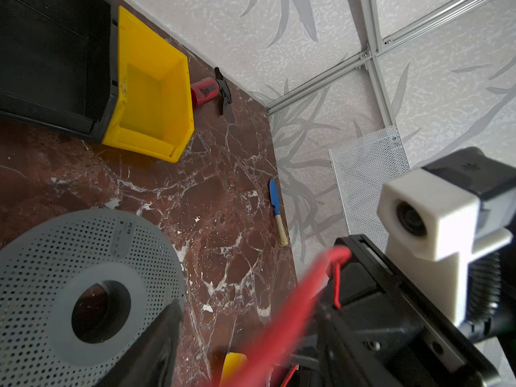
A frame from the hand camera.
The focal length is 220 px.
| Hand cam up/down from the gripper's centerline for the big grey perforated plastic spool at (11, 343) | down |
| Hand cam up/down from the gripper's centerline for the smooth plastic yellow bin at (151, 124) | up |
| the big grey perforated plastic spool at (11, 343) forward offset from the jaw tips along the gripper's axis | 4 cm |
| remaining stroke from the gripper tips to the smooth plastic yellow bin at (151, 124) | 35 cm |
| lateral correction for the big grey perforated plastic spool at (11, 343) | left |
